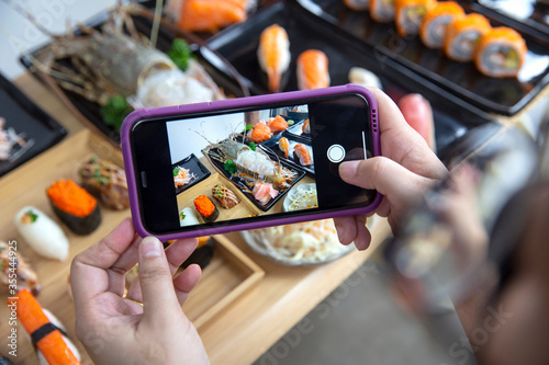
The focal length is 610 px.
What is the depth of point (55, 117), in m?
0.600
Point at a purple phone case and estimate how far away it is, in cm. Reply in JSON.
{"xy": [241, 104], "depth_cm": 39.1}
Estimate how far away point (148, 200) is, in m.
0.392
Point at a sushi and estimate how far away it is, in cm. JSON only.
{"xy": [273, 54], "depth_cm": 64.7}
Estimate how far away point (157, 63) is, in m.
0.614
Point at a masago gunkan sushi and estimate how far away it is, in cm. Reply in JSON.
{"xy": [75, 206], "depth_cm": 49.5}
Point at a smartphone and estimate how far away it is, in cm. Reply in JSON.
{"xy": [248, 161], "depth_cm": 40.0}
